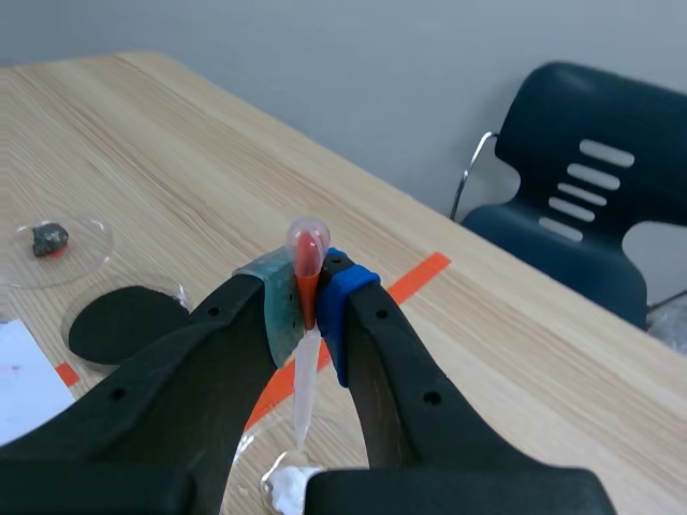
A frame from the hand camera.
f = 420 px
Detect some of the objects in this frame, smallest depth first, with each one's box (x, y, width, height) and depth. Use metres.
white cotton piece: [266, 466, 57, 49]; 0.239 m
white paper sheet: [0, 320, 74, 125]; 0.268 m
clear petri dish: [223, 412, 145, 103]; 0.275 m
black powder: [69, 286, 120, 79]; 0.315 m
dark grey rock: [32, 223, 37, 35]; 0.350 m
clear petri dish: [60, 273, 132, 101]; 0.355 m
clear petri dish: [1, 218, 112, 70]; 0.374 m
dark blue plastic chair: [451, 63, 236, 265]; 0.901 m

